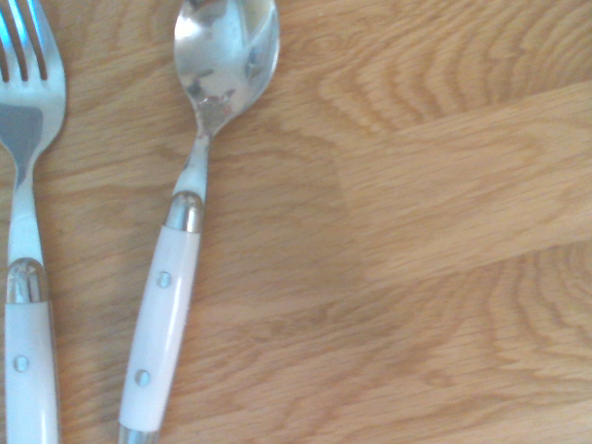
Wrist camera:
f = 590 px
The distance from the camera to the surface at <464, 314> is 19.9 cm.
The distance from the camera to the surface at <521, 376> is 19.8 cm.
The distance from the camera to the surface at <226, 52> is 19.1 cm.
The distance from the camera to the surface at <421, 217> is 20.0 cm.
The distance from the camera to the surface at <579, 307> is 19.7 cm.
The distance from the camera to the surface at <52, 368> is 19.1 cm.
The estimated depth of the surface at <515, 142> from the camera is 19.9 cm.
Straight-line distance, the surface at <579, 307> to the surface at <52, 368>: 17.3 cm.
